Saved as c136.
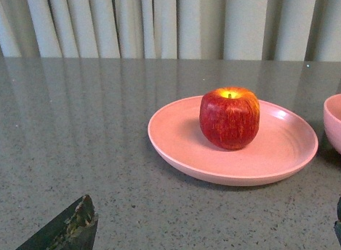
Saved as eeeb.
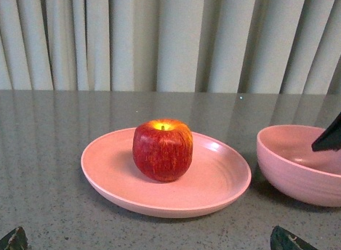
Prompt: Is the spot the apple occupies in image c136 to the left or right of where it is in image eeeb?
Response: Right.

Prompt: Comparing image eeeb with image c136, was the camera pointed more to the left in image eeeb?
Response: No.

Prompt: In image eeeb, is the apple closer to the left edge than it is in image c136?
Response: Yes.

